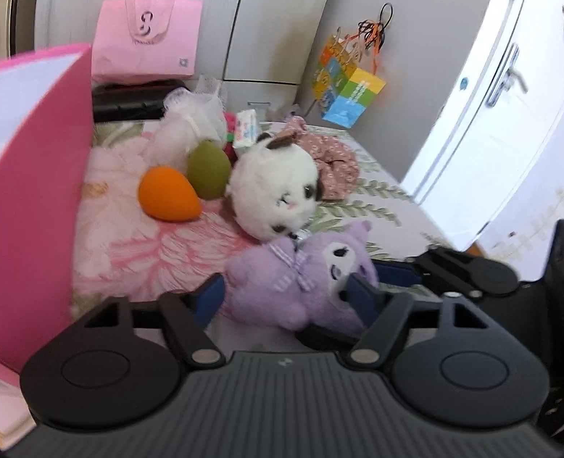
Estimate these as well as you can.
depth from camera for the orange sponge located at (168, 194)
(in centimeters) The camera is 18.6 centimeters from the orange sponge located at (168, 194).
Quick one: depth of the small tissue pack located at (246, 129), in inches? The depth is 10.1 inches.
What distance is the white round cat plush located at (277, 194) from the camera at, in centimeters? Estimated at 17.8 centimeters.
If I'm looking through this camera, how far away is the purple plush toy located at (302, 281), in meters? Somewhere near 0.156 meters.
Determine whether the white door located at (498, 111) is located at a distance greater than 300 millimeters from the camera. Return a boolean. true
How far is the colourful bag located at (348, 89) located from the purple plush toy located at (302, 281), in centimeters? Close to 67.7 centimeters.
